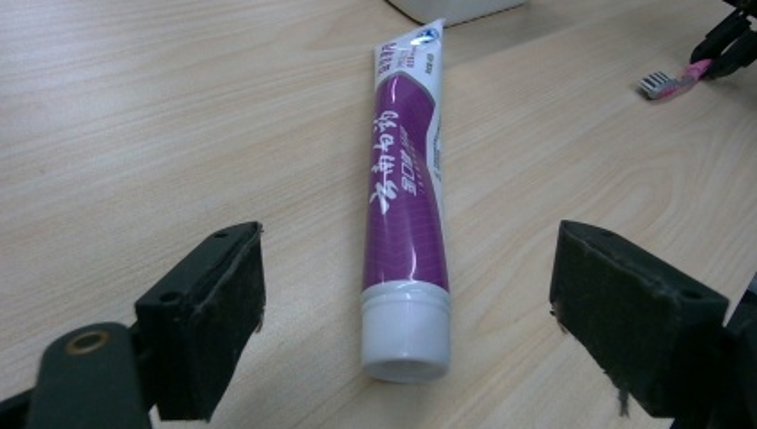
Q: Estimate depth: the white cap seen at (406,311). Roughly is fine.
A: 0.12 metres
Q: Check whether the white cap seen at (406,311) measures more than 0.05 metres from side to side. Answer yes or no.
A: no
